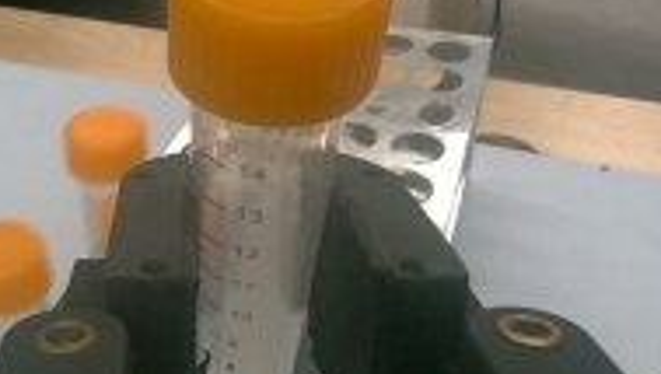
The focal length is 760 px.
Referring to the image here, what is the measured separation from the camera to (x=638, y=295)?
0.332 metres

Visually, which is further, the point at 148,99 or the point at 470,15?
the point at 470,15

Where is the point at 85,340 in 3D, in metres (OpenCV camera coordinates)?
(-0.023, 0.015, 0.069)

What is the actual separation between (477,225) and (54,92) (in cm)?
25.2

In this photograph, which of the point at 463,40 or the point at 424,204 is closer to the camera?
the point at 424,204

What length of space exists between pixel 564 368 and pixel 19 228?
12.4 cm

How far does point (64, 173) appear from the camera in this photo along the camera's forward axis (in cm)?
37.7

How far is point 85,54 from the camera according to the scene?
1.661 ft

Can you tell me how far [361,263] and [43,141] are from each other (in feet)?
1.160

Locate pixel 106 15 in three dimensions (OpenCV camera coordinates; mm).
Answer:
(-476, -365, 1581)

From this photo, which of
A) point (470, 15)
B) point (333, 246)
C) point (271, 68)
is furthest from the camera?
point (470, 15)

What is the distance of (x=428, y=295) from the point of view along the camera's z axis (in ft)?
0.257

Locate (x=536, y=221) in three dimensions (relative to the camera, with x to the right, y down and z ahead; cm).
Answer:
(9.1, 1.6, 36.4)

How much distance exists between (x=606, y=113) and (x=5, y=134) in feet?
1.120

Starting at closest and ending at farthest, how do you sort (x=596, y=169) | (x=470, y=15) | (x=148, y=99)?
(x=596, y=169) → (x=148, y=99) → (x=470, y=15)

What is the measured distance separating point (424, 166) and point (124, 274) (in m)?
0.200

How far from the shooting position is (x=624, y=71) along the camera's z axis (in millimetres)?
1788

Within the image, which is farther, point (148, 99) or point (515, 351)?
point (148, 99)

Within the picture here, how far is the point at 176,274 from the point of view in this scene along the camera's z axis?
2.97 inches

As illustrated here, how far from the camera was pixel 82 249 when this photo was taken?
13.09 inches

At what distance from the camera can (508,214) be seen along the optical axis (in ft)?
1.205

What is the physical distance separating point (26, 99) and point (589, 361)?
0.414m

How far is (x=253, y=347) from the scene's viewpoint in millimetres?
94
